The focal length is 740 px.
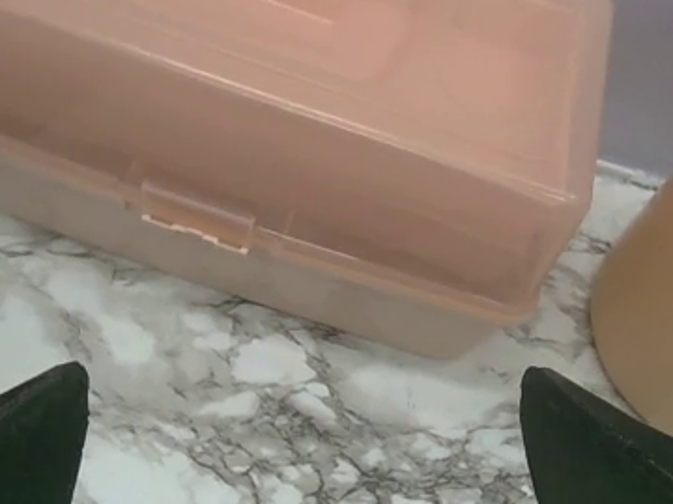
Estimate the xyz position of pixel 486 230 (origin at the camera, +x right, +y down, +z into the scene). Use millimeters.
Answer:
(82, -11, 402)

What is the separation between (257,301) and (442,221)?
18.3 centimetres

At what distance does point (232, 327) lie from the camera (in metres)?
0.53

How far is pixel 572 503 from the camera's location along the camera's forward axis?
0.12 metres

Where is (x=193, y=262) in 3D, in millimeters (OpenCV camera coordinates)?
(-99, 8, 507)

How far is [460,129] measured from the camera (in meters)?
0.39

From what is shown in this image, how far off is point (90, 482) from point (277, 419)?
5.05 inches

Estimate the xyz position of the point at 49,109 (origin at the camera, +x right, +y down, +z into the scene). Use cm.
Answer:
(-16.2, -8.0, 41.6)

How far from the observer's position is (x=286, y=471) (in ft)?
1.59

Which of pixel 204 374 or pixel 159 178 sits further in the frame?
pixel 204 374

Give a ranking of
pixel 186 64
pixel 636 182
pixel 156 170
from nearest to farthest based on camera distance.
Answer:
pixel 186 64 < pixel 156 170 < pixel 636 182

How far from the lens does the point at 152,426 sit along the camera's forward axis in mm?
484

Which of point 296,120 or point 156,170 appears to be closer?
point 296,120

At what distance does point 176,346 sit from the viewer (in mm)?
516

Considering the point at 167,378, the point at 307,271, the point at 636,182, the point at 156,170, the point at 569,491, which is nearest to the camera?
the point at 569,491

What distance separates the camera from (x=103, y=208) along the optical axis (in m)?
0.47

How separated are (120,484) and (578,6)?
41.5 cm

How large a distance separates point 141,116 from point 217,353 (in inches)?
7.45

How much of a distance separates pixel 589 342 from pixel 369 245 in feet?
0.82

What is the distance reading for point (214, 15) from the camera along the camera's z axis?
1.298 feet

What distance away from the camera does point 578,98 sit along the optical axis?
0.42m

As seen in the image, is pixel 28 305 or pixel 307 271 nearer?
pixel 307 271

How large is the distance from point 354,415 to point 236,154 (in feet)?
0.70
